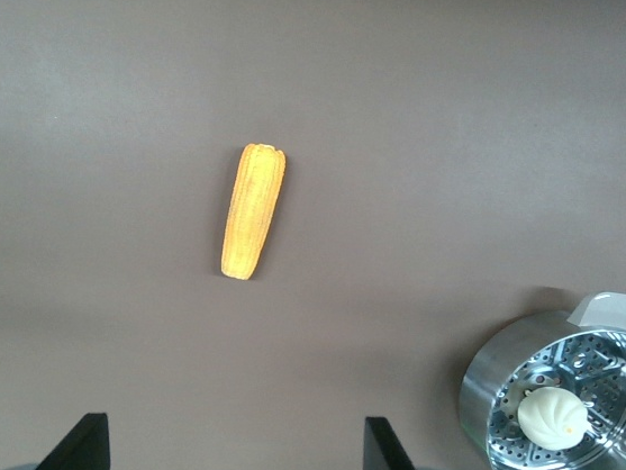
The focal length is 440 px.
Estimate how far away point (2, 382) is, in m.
0.569
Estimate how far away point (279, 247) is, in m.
0.534
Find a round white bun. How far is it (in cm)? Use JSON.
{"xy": [552, 417], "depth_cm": 53.5}
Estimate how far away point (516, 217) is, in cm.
52.8
